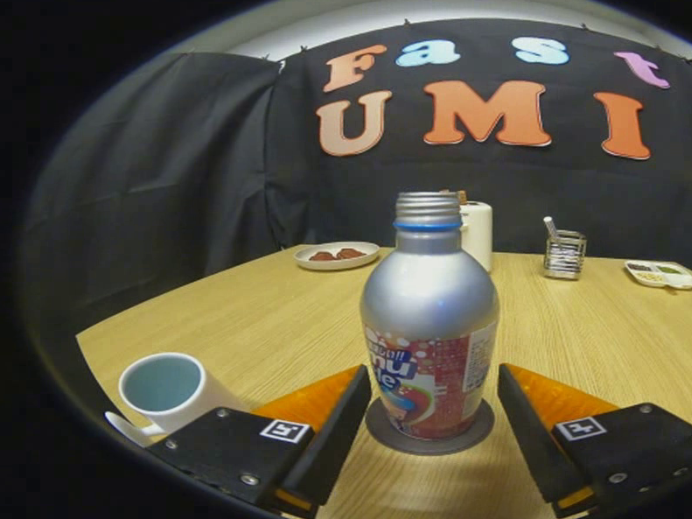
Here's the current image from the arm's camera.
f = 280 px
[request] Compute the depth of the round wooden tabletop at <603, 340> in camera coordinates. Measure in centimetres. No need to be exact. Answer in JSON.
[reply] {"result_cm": 20}
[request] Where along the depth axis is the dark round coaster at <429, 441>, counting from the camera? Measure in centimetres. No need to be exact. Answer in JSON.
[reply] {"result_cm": 14}
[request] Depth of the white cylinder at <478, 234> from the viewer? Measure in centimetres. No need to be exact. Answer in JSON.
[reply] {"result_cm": 49}
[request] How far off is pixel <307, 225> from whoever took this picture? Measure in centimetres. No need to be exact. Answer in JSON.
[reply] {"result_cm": 108}
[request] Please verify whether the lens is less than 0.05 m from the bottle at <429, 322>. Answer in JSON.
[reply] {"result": false}
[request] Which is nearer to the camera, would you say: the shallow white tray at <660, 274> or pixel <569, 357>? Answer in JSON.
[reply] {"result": "pixel <569, 357>"}
